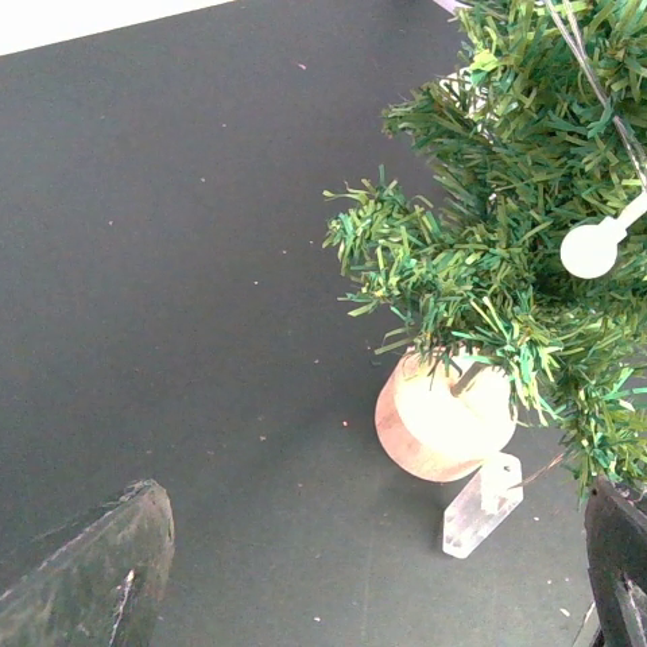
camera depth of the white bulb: 0.15 metres
